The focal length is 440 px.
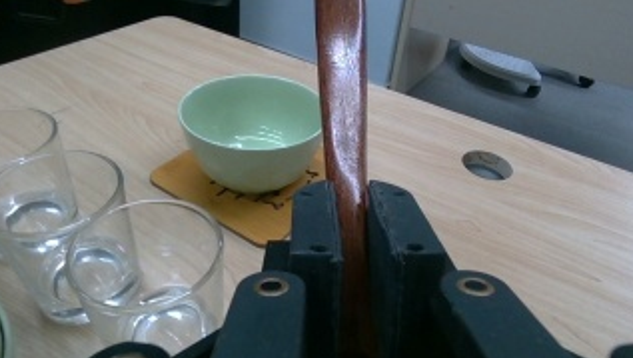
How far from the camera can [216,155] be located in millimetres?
316

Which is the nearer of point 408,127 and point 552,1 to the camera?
point 408,127

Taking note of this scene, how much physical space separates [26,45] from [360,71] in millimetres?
1541

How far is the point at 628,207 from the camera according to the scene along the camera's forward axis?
400 mm

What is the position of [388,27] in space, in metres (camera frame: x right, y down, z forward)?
(0.262, -0.552, 1.592)

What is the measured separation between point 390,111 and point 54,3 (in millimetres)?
396

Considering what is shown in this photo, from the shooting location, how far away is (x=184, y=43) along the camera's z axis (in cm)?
61.8

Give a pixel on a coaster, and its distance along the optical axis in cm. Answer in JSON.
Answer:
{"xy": [220, 195], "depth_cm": 36.4}

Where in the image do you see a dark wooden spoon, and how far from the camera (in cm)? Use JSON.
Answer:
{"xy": [342, 101], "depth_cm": 10.9}

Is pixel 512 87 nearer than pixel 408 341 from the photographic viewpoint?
No

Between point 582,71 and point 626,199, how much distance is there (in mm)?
1119

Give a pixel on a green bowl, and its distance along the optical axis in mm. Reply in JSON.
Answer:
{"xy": [254, 131], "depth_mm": 409}

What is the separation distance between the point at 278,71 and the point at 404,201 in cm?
50.1

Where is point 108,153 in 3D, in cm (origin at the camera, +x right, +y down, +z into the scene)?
(-19.5, -2.4, 40.5)

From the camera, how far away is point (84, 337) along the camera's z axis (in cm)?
25.9

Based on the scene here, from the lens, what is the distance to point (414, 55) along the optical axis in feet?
5.738

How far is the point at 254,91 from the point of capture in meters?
0.402

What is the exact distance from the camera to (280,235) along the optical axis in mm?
332

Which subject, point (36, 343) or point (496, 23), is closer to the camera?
point (36, 343)

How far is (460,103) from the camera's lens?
1.822 m
